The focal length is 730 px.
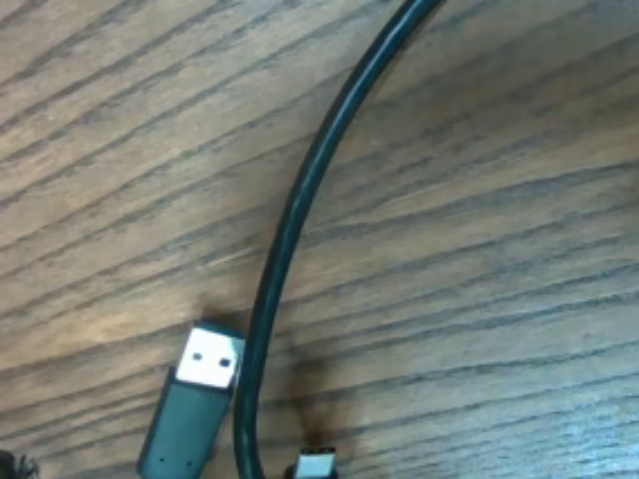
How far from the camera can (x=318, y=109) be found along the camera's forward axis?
14.6cm

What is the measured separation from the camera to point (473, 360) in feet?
0.497

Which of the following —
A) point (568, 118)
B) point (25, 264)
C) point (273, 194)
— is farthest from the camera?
point (25, 264)

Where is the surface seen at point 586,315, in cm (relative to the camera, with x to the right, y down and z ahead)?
(5.4, 1.5, 14.2)

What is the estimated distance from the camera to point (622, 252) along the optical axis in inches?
5.37

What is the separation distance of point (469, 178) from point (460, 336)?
3.4 cm

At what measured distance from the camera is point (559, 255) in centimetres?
14.0

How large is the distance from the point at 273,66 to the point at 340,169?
2.4 cm

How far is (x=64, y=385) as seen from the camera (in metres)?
0.183

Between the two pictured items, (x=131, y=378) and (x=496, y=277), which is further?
(x=131, y=378)

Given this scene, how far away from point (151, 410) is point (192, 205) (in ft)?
0.173

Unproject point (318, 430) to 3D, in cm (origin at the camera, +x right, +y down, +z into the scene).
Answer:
(0.0, 4.3, 16.7)

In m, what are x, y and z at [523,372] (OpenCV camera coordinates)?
(0.043, 0.028, 0.149)

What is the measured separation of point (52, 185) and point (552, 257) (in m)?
0.109

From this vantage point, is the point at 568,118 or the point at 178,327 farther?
the point at 178,327

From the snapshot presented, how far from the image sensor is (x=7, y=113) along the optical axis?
0.166 metres

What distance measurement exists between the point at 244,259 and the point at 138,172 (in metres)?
0.029

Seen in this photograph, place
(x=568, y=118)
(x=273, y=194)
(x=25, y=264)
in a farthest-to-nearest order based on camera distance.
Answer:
(x=25, y=264) > (x=273, y=194) > (x=568, y=118)

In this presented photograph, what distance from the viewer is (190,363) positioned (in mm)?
165

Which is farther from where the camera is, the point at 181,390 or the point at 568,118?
the point at 181,390

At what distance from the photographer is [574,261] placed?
0.457ft

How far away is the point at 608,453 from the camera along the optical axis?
149 mm

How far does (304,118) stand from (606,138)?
5.9cm
